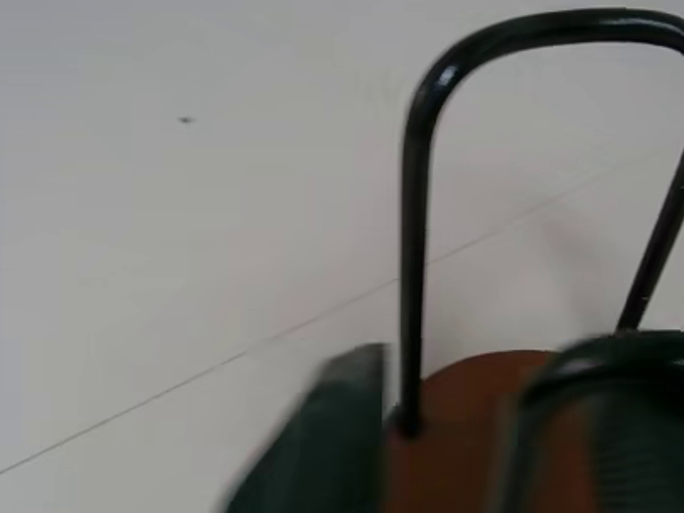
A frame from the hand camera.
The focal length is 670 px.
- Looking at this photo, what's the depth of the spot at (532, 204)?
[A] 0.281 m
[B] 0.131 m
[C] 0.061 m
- A
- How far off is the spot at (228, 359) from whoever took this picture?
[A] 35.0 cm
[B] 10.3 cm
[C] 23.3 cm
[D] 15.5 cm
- C
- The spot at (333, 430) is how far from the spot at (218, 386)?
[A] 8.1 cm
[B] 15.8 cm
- B
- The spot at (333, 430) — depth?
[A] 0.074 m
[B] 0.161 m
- A
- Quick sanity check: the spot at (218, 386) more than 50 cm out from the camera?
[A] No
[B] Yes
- A
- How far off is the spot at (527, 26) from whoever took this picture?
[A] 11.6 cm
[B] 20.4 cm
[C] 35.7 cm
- A
